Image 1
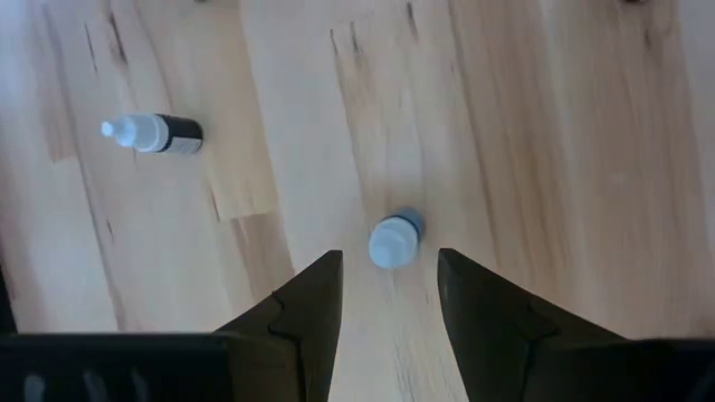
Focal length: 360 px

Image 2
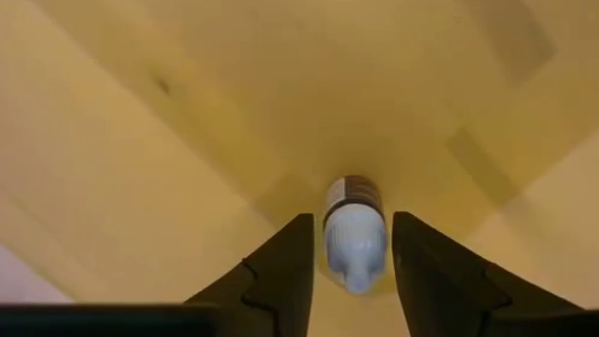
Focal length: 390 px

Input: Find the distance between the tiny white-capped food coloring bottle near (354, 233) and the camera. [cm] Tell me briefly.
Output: About 10.1 centimeters from the camera.
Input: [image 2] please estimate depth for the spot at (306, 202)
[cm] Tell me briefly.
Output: Depth: 13.8 centimeters.
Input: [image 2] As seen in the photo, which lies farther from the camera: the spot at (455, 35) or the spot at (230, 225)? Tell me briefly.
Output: the spot at (230, 225)
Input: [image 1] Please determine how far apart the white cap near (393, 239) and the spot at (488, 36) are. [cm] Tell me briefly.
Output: Around 9.3 centimeters.
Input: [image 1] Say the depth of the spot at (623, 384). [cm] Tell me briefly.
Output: Maybe 4.1 centimeters.
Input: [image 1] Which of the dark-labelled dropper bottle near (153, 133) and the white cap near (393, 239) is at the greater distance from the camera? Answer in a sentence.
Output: The dark-labelled dropper bottle is further away.
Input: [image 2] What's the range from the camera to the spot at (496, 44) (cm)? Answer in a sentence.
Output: It's 11.5 centimeters away.
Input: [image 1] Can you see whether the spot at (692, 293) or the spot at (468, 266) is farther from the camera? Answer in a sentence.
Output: The spot at (692, 293) sits farther back.
